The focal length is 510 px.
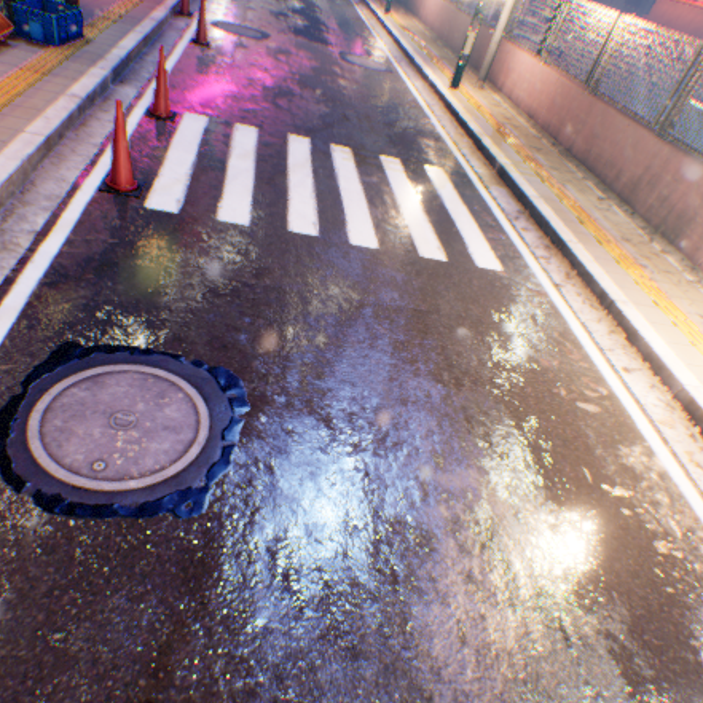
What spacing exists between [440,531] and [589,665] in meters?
1.02

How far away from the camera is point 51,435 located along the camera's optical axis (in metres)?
2.92

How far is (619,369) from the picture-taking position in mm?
5135

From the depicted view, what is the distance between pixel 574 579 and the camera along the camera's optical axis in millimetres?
3088

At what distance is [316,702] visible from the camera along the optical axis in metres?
2.21

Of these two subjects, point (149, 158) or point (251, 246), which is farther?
point (149, 158)

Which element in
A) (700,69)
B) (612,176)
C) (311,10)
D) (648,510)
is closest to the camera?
(648,510)

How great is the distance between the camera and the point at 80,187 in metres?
5.24

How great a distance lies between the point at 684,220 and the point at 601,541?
601 cm

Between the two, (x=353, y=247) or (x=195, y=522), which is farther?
(x=353, y=247)

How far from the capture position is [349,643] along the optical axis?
96.4 inches

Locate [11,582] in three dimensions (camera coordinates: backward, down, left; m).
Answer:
(-2.26, 1.08, 1.59)

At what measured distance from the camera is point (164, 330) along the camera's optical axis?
3.89 m

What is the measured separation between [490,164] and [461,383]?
6.29m

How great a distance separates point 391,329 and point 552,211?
437 centimetres

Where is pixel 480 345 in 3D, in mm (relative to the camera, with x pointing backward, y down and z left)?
(-4856, -45, -1208)

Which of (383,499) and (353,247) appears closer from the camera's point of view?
(383,499)

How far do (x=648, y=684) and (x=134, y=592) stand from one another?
8.99 feet

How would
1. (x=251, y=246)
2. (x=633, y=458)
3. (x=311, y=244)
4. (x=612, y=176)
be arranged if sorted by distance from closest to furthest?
(x=633, y=458) < (x=251, y=246) < (x=311, y=244) < (x=612, y=176)

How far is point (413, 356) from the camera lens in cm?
445

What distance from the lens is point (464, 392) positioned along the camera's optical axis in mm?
4234

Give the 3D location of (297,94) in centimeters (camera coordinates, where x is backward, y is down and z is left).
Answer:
(-991, -478, 103)

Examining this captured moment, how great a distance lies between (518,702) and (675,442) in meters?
2.94
